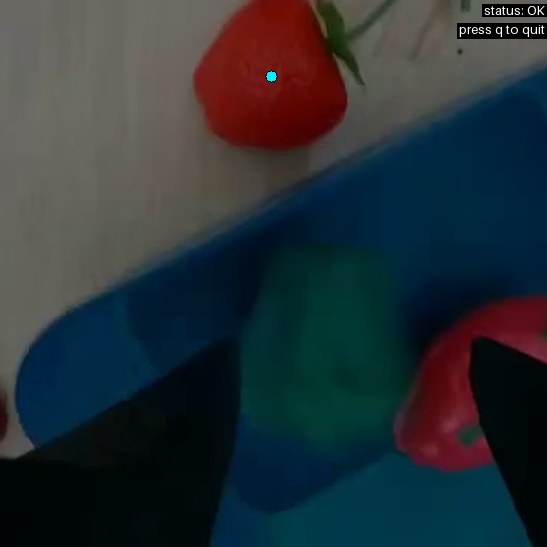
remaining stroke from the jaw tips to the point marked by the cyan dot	0.04m
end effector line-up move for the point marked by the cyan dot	left by 0.02m, up by 0.06m
